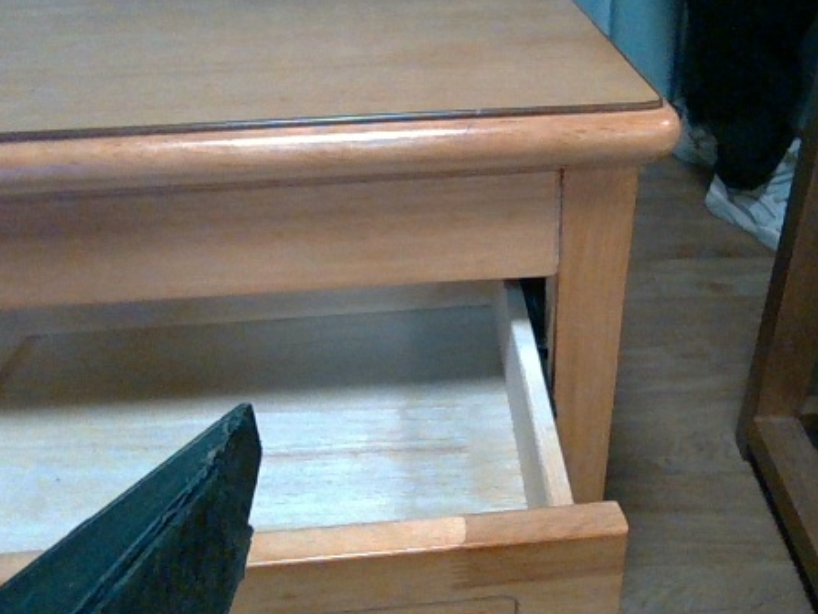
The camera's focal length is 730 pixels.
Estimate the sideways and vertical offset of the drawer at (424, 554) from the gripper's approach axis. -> Left by 0.028 meters, then down by 0.129 meters.
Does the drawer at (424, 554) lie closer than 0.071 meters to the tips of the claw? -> No.
